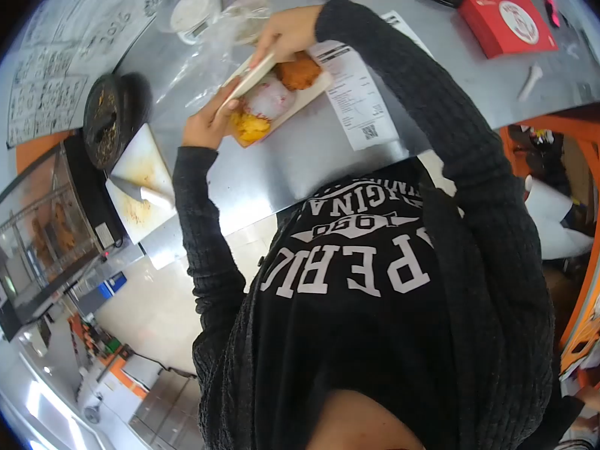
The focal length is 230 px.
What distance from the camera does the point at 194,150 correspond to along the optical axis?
0.844 feet

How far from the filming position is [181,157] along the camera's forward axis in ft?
0.856

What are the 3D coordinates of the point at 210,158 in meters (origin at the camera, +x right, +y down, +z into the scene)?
(-0.118, -0.087, 0.276)

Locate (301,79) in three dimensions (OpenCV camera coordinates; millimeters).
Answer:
(-1, -223, 302)

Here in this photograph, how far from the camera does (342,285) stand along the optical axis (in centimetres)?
16.5

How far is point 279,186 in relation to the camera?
511 mm

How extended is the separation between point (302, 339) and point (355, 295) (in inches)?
1.98

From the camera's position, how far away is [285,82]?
0.317m

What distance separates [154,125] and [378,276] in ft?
1.870

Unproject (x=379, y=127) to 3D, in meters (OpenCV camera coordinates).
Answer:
(0.126, -0.158, 0.331)

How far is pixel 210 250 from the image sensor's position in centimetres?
30.0

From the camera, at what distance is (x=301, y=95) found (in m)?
0.340

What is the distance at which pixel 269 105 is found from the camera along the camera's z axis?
1.058 ft

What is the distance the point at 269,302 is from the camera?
193mm

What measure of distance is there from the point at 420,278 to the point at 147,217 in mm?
673
